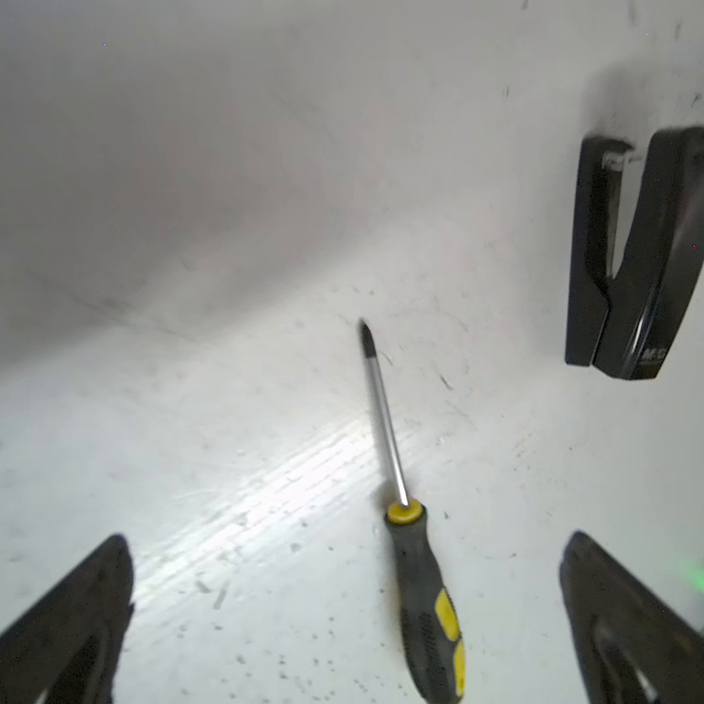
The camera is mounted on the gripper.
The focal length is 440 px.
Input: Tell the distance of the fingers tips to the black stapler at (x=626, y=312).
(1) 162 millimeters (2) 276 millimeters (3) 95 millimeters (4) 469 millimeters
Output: 1
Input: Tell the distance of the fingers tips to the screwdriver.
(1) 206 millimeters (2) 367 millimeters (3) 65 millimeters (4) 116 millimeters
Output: 4
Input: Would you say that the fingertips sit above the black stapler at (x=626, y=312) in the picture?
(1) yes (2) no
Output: 2
